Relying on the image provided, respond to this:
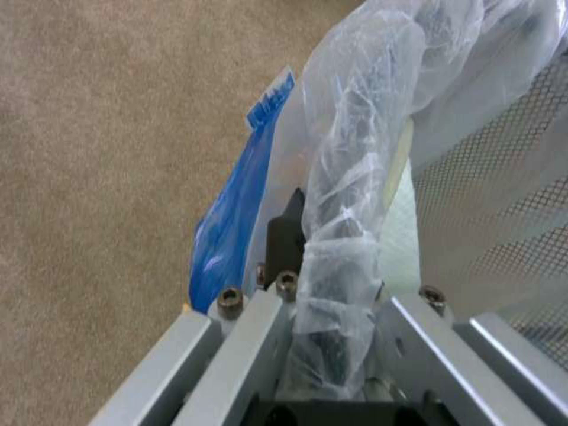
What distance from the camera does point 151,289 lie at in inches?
14.51

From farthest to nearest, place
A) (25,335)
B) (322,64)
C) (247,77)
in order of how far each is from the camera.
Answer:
(247,77) > (25,335) > (322,64)

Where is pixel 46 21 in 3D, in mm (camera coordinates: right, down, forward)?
(-346, -210, 410)

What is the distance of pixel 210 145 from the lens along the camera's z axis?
463mm

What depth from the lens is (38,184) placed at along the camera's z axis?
1.143 feet

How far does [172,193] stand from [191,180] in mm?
32

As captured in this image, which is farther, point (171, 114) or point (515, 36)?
point (171, 114)

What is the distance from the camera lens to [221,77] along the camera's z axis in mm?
510

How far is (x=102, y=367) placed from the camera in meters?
0.324

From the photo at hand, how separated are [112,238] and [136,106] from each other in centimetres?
15.8

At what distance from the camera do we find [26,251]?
1.068 ft

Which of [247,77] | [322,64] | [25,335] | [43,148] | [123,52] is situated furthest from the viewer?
[247,77]

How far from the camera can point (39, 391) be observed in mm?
297

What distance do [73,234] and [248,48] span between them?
0.382m

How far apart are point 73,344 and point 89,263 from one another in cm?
7.0

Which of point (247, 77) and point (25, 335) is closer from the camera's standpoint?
point (25, 335)

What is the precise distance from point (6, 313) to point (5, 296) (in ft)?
0.047

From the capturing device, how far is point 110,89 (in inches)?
16.53

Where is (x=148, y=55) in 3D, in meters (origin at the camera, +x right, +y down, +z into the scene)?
(-0.223, -0.193, 0.462)

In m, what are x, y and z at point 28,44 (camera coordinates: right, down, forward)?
(-0.354, -0.175, 0.390)

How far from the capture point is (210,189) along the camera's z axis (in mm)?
440

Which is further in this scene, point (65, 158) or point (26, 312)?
point (65, 158)

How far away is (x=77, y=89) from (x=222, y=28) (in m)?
0.260
